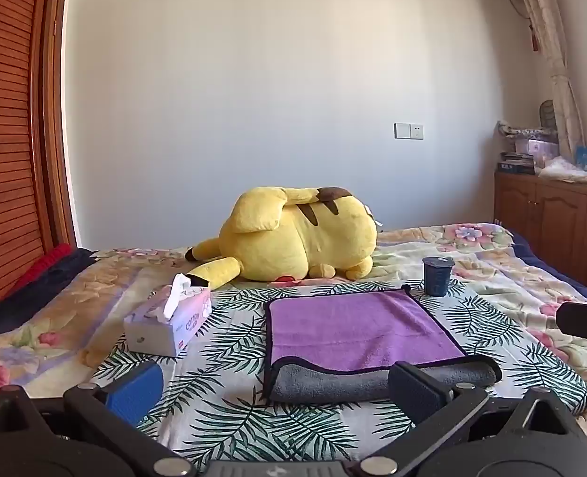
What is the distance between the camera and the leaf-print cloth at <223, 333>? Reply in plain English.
The distance from the camera to the leaf-print cloth at <223, 333> is 53 centimetres.
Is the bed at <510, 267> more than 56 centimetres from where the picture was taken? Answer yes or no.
yes
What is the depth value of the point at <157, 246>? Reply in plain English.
The point at <157, 246> sits 185 centimetres from the camera.
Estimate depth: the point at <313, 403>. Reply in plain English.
Looking through the camera, the point at <313, 403> is about 36 centimetres away.
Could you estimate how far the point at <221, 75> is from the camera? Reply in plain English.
The camera is separated from the point at <221, 75> by 166 centimetres.
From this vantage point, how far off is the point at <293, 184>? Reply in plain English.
Along the camera's viewing axis, the point at <293, 184> is 182 centimetres out.
